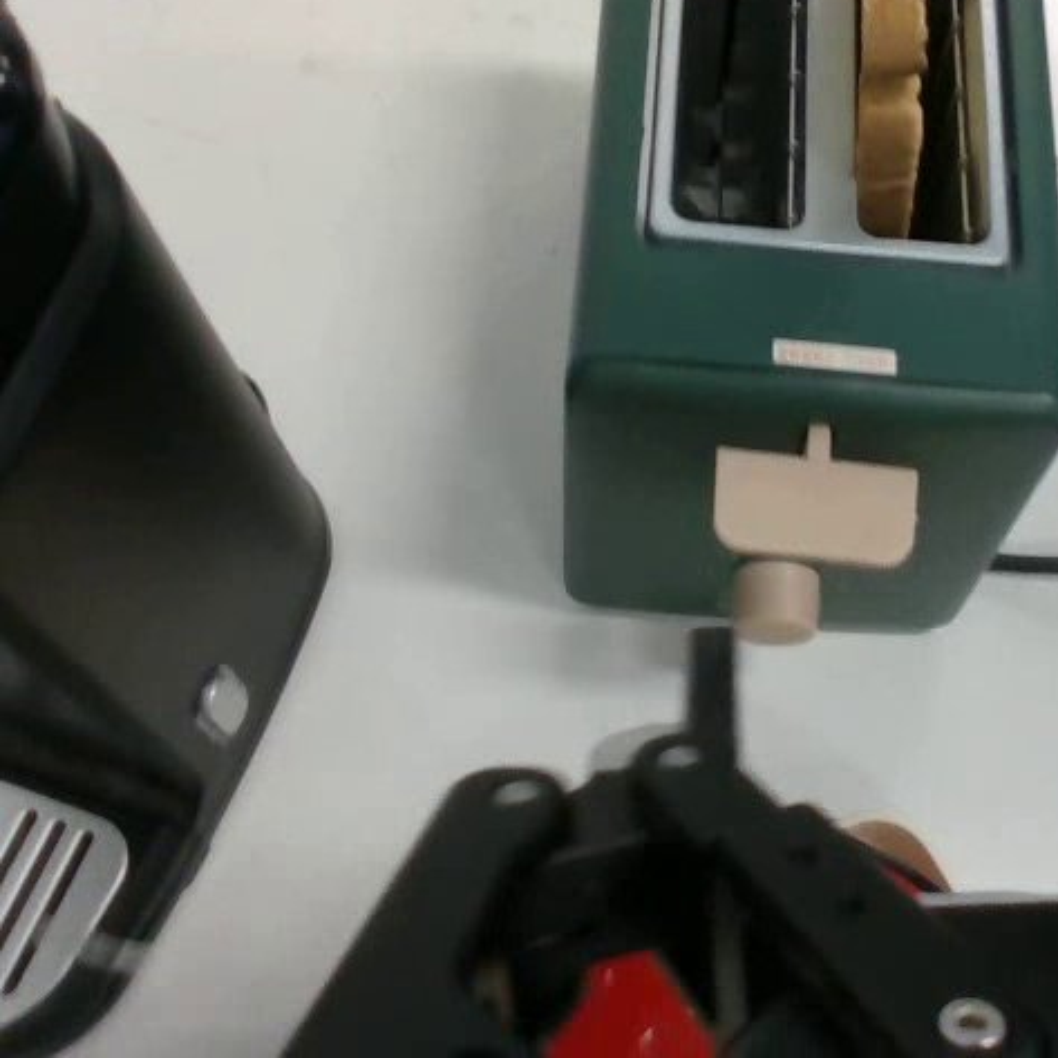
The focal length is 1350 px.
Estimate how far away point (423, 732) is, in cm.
43.7
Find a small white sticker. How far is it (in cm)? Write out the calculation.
Location: (792, 352)
Endpoints: (772, 351), (894, 363)
Size in the image = √((894 - 772)² + (363 - 351)²) = 123 px
Physical size ≈ 3.0 cm
Distance = focal length · physical size / size in the image = 1350 · 3.0 / 123 = 32.9 cm
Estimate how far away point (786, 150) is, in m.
0.377
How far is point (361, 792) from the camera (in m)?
0.428
